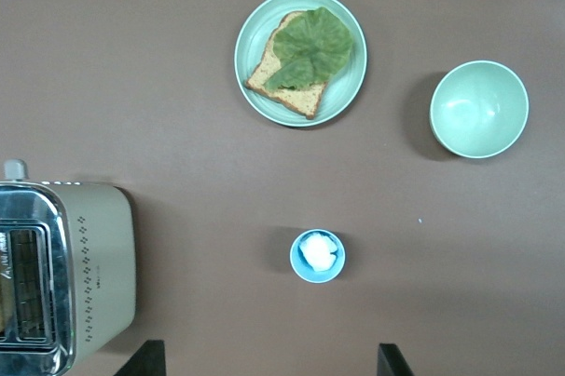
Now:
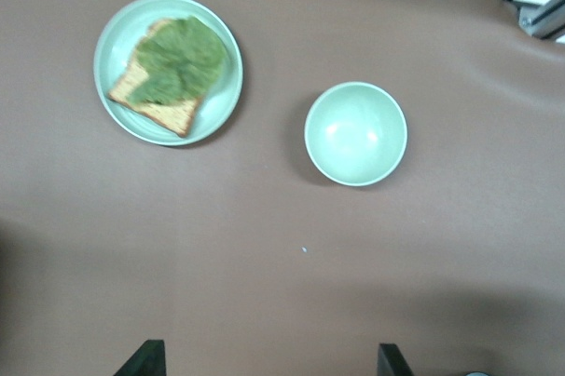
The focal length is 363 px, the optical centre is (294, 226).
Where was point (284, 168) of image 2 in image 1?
[402, 145]
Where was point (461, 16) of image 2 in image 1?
out of view
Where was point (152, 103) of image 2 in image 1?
[285, 89]
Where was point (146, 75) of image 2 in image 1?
[279, 64]
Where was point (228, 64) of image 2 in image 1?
[353, 50]
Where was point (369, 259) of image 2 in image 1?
[482, 229]
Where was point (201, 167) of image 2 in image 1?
[325, 146]
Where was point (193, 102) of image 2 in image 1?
[321, 87]
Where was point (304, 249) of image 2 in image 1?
[420, 221]
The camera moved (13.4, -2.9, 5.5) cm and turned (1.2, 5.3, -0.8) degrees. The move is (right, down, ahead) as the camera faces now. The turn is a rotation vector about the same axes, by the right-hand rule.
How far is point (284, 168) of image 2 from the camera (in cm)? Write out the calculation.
Same point in image 1: (402, 145)
Lens distortion: small
With the camera's turn undone = (402, 145) rotated by (-1.2, -5.3, 0.8) degrees = (367, 156)
Parallax in x = 367 - 284 = 83 px
Pixels from centre = 367 - 294 = 73 px
Depth = (focal length * move right - pixels from centre * move ahead) / parallax = (363 * 13.4 - 73 * 5.5) / 83 = (4864.2 - 401.5) / 83 = 4462.7 / 83 = 53.8 cm
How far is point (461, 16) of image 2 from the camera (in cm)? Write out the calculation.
Same point in image 1: out of view, so can't triangulate
Depth ~ 52.2 cm
